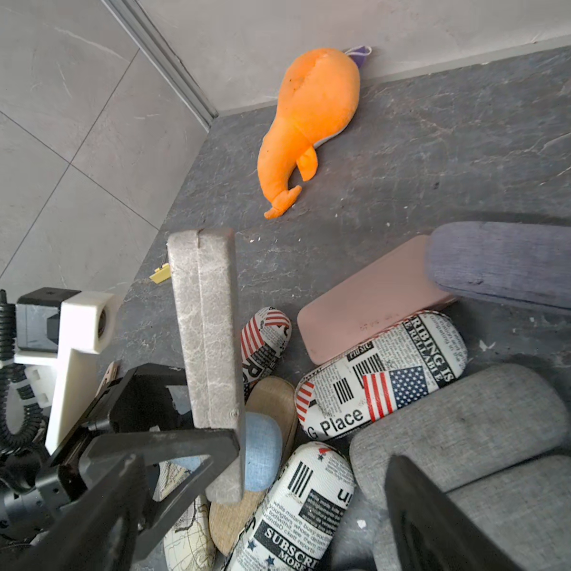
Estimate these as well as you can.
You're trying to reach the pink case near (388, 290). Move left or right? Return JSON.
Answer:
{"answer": "right"}
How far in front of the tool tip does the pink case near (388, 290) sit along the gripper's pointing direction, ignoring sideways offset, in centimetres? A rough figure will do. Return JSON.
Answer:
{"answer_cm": 22}
